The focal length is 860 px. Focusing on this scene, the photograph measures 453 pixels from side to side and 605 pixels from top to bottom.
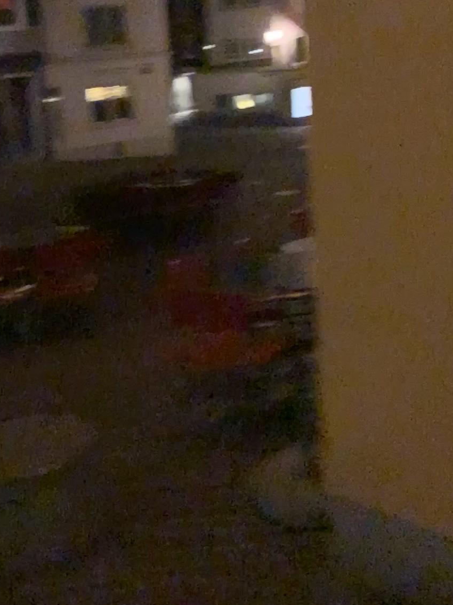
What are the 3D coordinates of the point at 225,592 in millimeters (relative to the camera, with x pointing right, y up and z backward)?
(-3, -906, -2797)

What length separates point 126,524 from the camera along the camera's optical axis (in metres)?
3.33

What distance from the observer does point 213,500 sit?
3.46 m

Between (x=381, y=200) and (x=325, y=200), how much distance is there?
0.19 metres

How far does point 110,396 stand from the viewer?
4.77 meters

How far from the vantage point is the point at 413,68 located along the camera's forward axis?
211 centimetres

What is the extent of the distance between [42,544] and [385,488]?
124 centimetres

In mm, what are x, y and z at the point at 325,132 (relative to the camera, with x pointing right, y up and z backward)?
(279, 474, -2370)

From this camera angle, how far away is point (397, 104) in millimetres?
2181

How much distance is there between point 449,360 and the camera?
2284mm

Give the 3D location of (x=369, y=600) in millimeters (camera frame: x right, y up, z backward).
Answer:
(422, -874, -2636)

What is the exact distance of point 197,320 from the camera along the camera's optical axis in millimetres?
4050

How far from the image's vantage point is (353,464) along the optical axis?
2.63 m

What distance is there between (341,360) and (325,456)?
39 centimetres

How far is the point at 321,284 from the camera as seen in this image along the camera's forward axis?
255 cm
